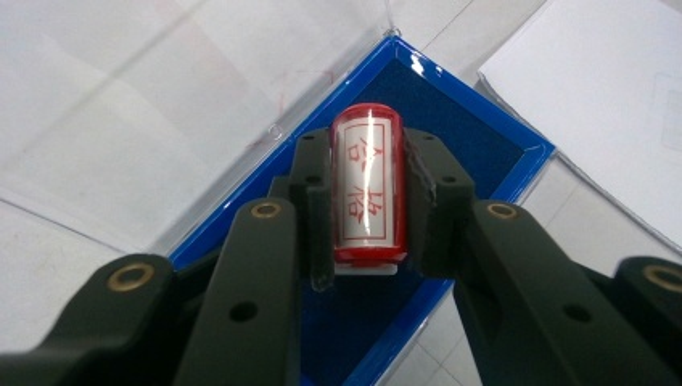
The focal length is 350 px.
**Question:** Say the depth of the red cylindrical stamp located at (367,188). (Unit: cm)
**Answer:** 10.1 centimeters

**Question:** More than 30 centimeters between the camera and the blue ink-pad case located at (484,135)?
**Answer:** nope

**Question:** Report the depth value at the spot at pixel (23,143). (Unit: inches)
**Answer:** 6.2 inches

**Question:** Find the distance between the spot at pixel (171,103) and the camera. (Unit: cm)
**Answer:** 16.1 centimeters

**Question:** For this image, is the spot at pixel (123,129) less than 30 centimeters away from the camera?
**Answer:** yep

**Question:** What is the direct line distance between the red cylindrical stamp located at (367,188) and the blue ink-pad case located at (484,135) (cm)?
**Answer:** 6.6 centimeters

